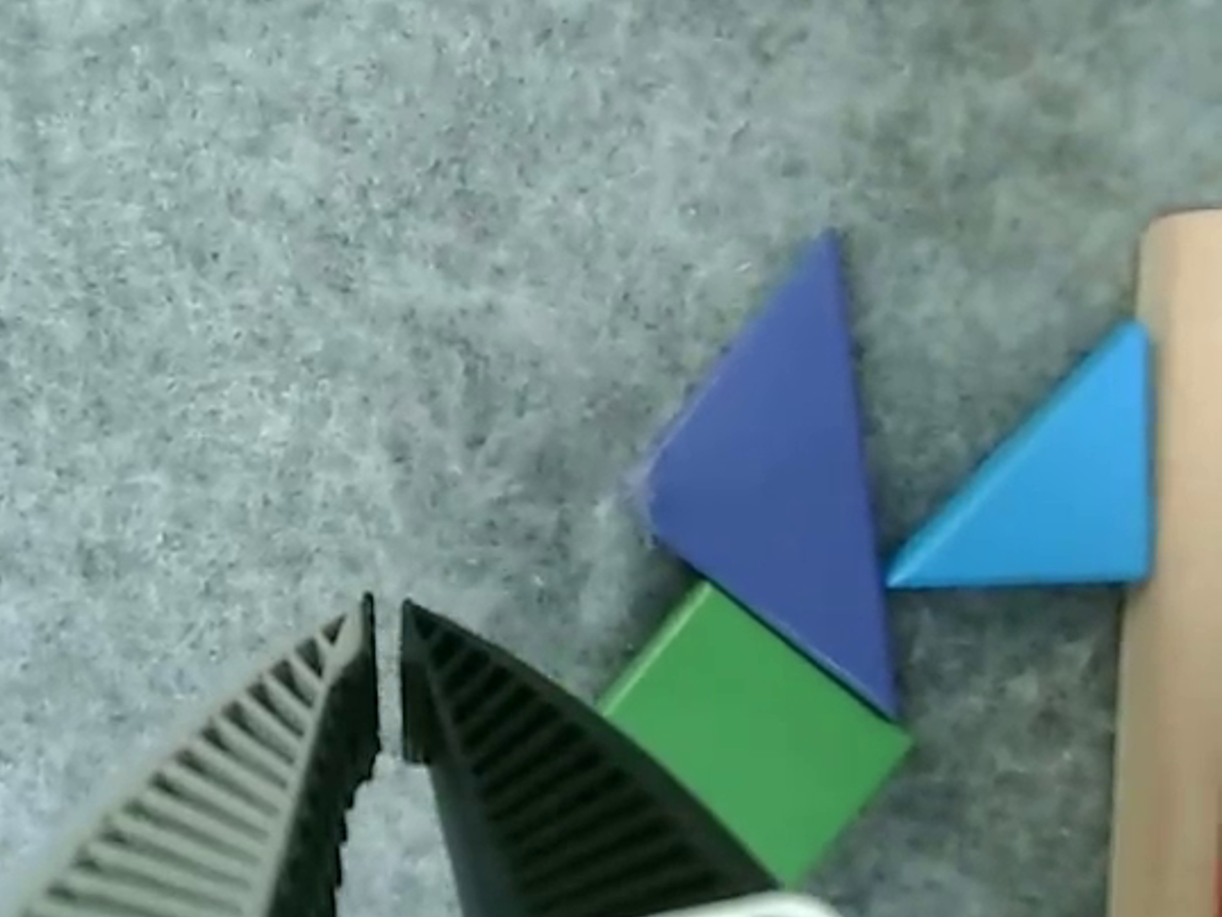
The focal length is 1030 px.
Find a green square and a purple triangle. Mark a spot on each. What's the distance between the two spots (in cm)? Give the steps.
Green square: at (756, 727), depth ≈ 13.8 cm
Purple triangle: at (779, 485), depth ≈ 13.8 cm
Difference across the image ≈ 3.3 cm
Depth difference = 13.8 - 13.8 = 0.0 cm
Total distance = sqrt(difference across the image^2 + depth difference^2) = sqrt(3.3^2 + 0.0^2) = 3.3 cm
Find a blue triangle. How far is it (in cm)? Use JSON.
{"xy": [1052, 499], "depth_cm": 13.6}
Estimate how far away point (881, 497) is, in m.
0.146
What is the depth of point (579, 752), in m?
0.100
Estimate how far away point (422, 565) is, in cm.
15.2
